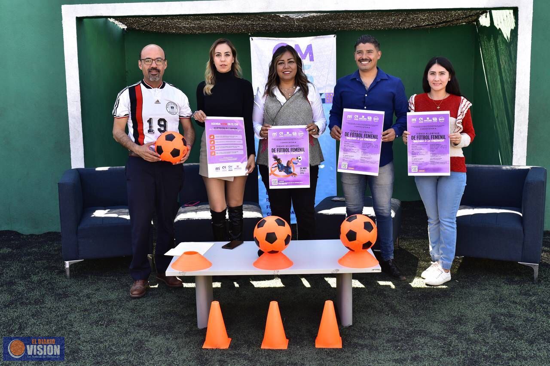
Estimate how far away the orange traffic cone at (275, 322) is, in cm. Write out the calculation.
Edge pixels: (276, 301), (268, 349)
Real size: about 25.9 cm
Size in the image = sqrt((276 - 268)^2 + (349 - 301)^2) = 49 px
Focal length: about 470 px
Depth = focal length * real size / size in the image = 470 * 25.9 / 49 = 248.4 cm
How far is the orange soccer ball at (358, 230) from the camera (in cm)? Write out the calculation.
Edge pixels: (340, 232), (377, 232)
Real size: about 20.6 cm
Size in the image = 377 - 340 = 37 px
Depth = focal length * real size / size in the image = 470 * 20.6 / 37 = 261.7 cm
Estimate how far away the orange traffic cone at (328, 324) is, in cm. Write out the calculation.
Edge pixels: (329, 300), (329, 348)
Real size: about 25.7 cm
Size in the image = 348 - 300 = 48 px
Depth = focal length * real size / size in the image = 470 * 25.7 / 48 = 251.6 cm
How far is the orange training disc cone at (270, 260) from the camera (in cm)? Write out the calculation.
Edge pixels: (253, 263), (292, 261)
Real size: about 22.2 cm
Size in the image = sqrt((292 - 253)^2 + (263 - 261)^2) = 39 px
Depth = focal length * real size / size in the image = 470 * 22.2 / 39 = 267.5 cm
